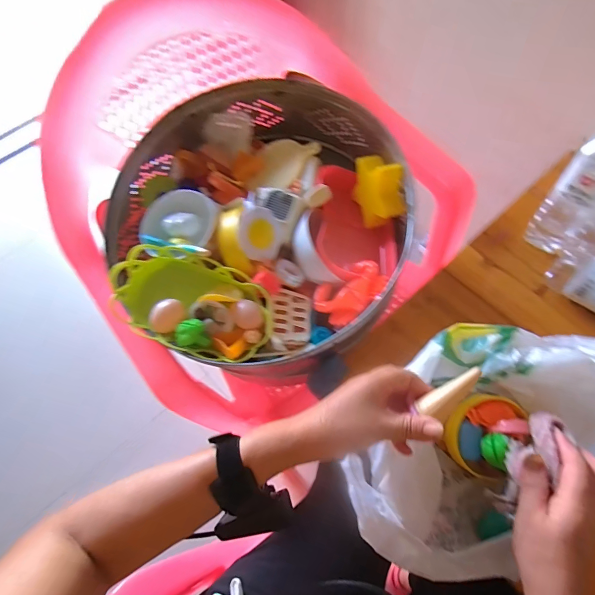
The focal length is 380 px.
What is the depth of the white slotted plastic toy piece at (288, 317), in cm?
49.8
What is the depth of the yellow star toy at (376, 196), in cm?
54.5
